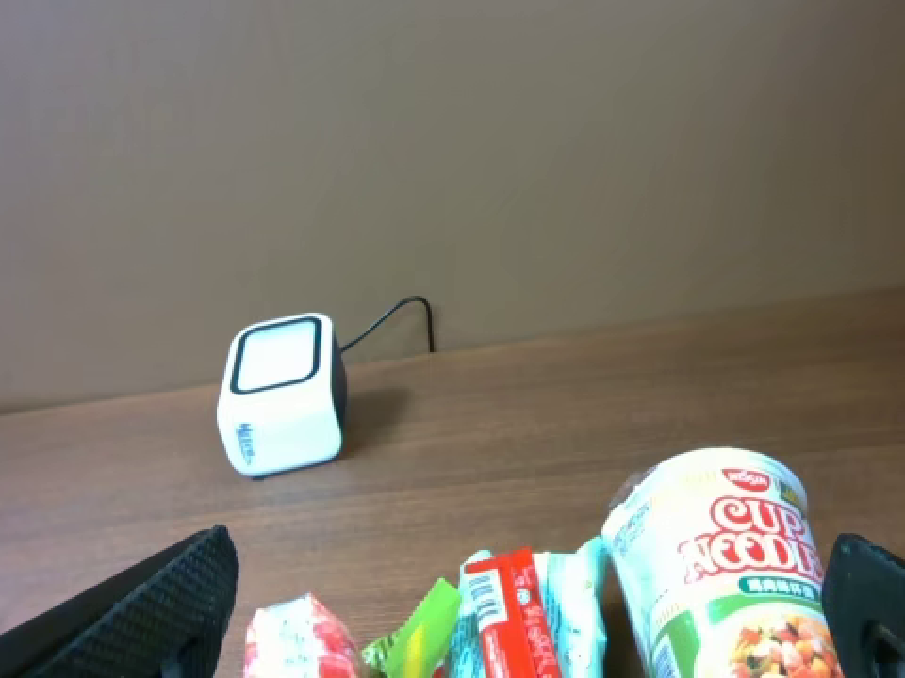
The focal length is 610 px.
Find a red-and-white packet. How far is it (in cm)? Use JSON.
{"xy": [504, 581], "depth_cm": 28.6}
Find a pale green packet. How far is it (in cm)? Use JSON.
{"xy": [570, 571], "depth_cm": 29.3}
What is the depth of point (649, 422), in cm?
46.9
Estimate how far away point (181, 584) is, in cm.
8.0
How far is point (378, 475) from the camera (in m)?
0.463
